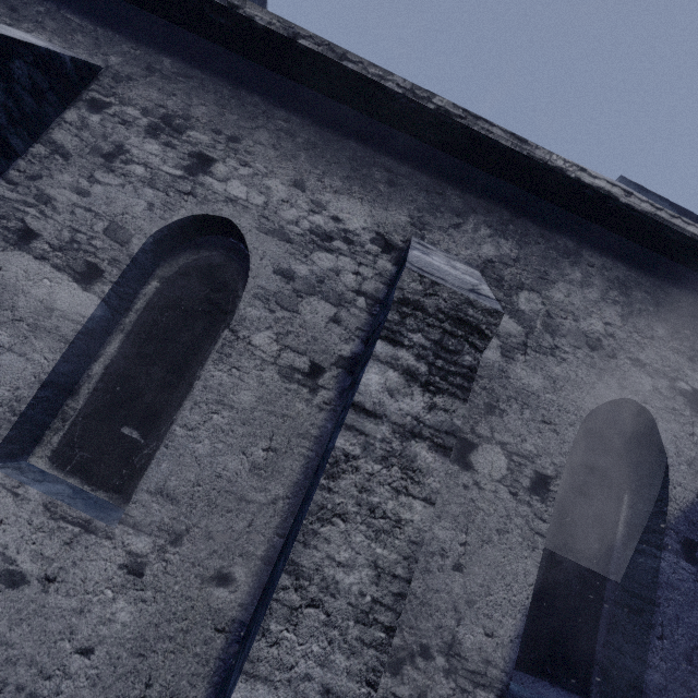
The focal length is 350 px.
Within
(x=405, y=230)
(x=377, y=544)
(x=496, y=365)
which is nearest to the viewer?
(x=377, y=544)

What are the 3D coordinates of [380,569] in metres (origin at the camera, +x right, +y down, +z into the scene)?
(0.16, 1.11, 1.75)

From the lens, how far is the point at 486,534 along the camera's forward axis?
2898 millimetres

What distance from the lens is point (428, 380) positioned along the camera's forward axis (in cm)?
207

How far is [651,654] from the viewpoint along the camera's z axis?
282 centimetres

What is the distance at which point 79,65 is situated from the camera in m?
3.37

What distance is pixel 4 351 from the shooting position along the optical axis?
2.81m

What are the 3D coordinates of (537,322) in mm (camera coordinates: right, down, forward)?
(1864, -265, 3457)

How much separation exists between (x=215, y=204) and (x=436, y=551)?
12.0ft

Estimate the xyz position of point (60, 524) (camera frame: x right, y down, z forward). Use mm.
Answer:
(-2118, 1285, 2562)

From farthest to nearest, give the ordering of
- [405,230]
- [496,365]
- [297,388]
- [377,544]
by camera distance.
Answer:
1. [405,230]
2. [496,365]
3. [297,388]
4. [377,544]

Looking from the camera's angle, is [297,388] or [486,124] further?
[486,124]

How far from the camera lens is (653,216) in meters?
3.41

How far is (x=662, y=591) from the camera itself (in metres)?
2.95

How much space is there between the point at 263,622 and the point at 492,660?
7.03ft

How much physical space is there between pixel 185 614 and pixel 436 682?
1.91 metres

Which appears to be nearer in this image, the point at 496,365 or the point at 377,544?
the point at 377,544

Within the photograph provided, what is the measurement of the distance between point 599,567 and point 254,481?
10.8 ft

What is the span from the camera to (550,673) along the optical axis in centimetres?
302

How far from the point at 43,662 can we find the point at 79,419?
1.70 meters

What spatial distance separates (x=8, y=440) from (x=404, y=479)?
3.05 meters

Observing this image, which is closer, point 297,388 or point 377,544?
point 377,544

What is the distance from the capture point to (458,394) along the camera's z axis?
2.07 metres
